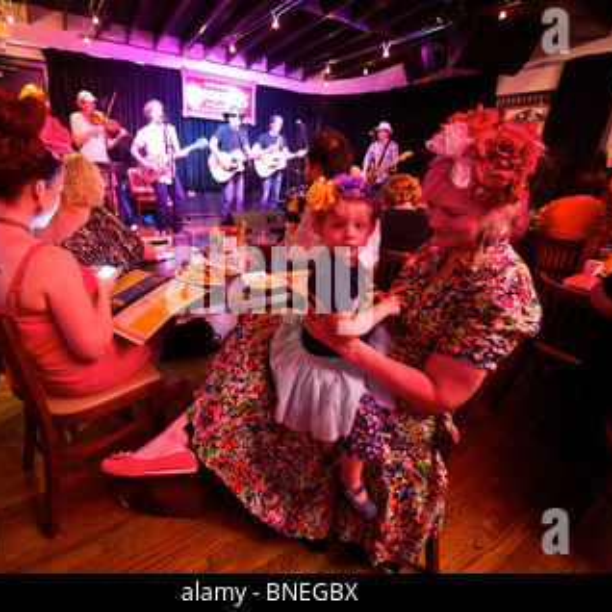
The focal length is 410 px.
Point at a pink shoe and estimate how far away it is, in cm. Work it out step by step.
Pixel: (151, 464)
Edge pixels: (102, 466), (197, 462)
Size in pixels = √((197 − 102)² + (466 − 462)²) = 95 px
Real size ≈ 24.8 cm
Distance from the camera = focal length × real size / size in pixels = 410 × 24.8 / 95 = 107.0 cm
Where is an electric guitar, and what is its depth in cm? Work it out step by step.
Pixel: (166, 162)
Edge pixels: (141, 176), (208, 141)
Size in pixels = √((208 − 141)² + (176 − 141)²) = 76 px
Real size ≈ 84.5 cm
Distance from the camera = focal length × real size / size in pixels = 410 × 84.5 / 76 = 455.9 cm
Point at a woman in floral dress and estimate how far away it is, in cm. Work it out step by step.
Pixel: (422, 366)
Edge pixels: (260, 516), (541, 147)
Size in pixels = √((541 − 260)² + (516 − 147)²) = 464 px
Real size ≈ 108.7 cm
Distance from the camera = focal length × real size / size in pixels = 410 × 108.7 / 464 = 96.0 cm
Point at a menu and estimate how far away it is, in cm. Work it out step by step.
Pixel: (151, 306)
Edge pixels: (114, 324), (206, 289)
Size in pixels = √((206 − 114)² + (324 − 289)²) = 98 px
Real size ≈ 28.7 cm
Distance from the camera = focal length × real size / size in pixels = 410 × 28.7 / 98 = 120.1 cm
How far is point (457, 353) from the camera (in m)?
0.802
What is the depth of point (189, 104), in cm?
566.0
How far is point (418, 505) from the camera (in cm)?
100.1
